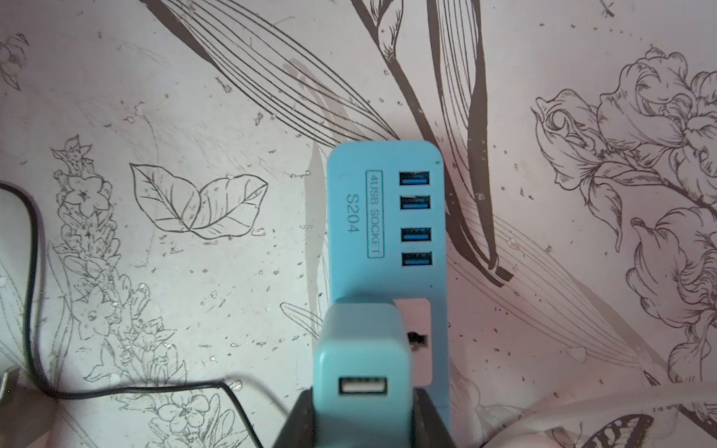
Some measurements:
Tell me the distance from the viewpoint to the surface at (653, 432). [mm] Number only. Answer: 169
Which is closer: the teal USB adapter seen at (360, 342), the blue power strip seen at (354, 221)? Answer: teal USB adapter
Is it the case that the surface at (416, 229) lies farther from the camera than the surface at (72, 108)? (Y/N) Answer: N
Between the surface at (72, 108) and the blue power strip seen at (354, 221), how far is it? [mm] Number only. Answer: 148
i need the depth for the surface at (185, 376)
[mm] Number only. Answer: 160
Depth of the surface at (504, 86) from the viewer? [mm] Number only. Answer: 168
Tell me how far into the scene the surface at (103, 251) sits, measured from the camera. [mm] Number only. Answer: 160
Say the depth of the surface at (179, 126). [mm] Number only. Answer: 161
